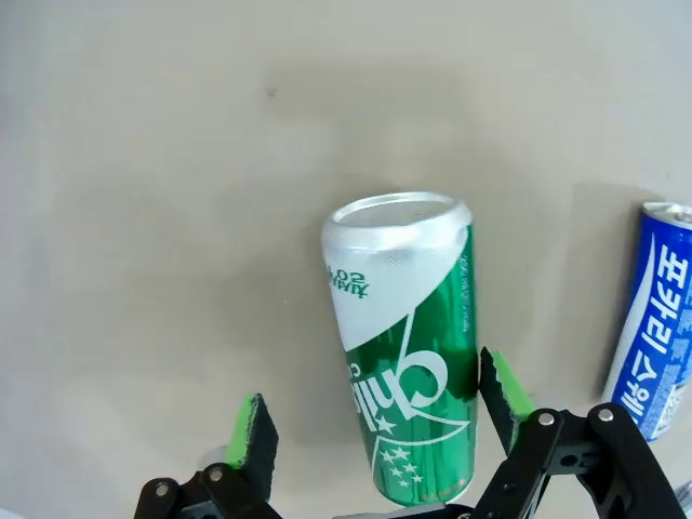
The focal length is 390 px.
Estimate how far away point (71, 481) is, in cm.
20.3
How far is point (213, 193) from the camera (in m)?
0.148
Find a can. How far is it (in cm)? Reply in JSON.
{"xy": [397, 249], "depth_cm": 10.9}
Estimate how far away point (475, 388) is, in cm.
13.9
